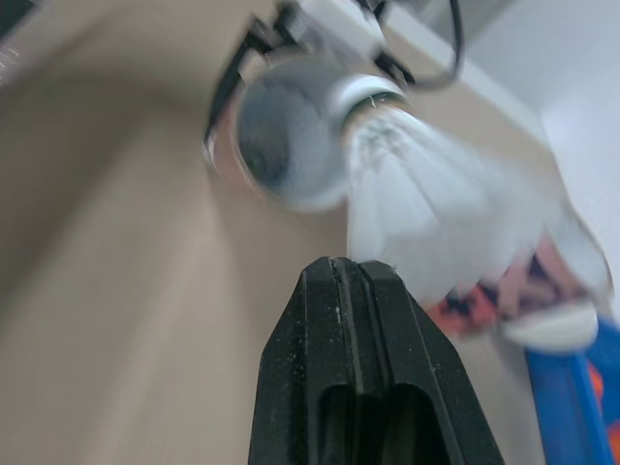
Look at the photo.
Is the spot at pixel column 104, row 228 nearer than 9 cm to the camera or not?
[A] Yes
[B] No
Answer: B
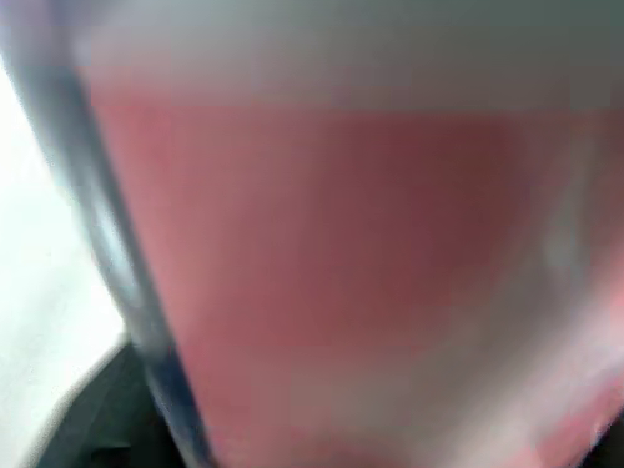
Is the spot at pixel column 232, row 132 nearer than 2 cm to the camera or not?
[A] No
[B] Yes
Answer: A
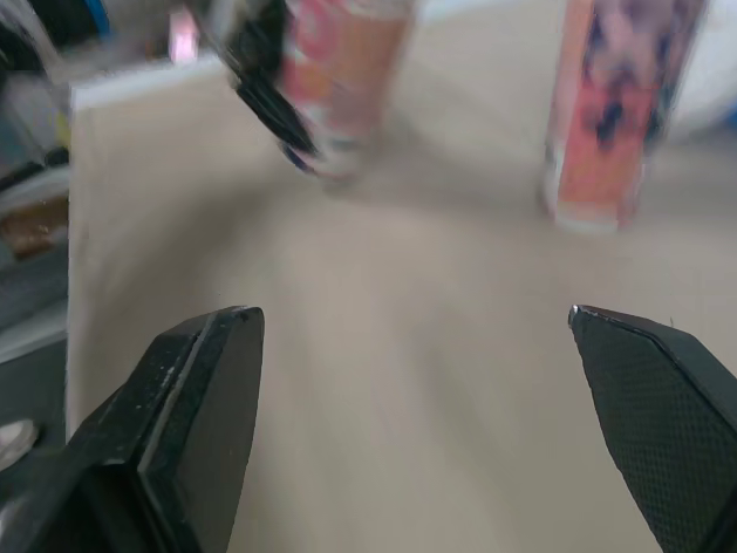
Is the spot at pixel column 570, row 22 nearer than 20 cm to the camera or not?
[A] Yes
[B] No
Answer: B
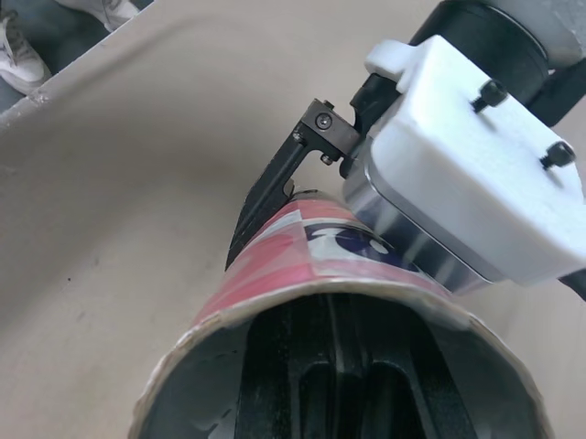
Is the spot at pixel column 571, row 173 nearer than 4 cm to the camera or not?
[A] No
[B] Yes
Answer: A
